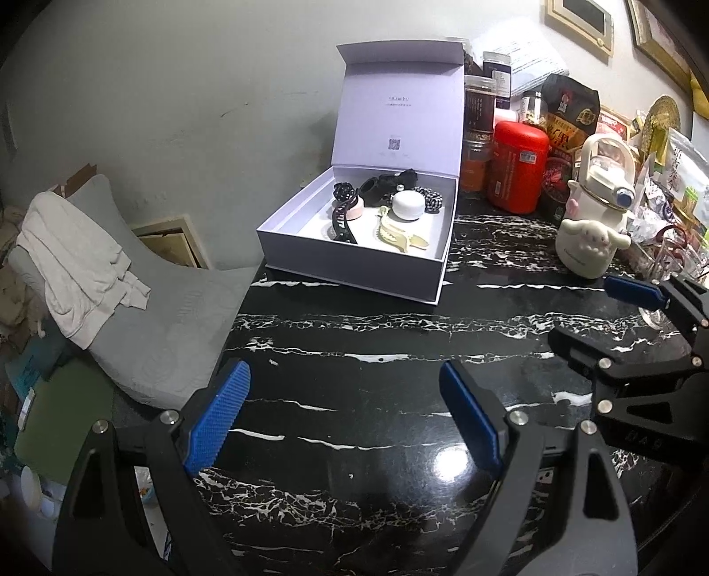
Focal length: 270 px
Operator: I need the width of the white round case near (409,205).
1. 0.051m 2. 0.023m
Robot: 1
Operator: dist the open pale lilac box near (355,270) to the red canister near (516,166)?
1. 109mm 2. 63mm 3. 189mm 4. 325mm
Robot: 4
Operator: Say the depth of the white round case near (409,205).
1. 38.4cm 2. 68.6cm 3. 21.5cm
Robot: 1
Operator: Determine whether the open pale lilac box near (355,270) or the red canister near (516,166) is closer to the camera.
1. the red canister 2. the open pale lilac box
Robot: 2
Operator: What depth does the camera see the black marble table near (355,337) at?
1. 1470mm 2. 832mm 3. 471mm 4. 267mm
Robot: 4
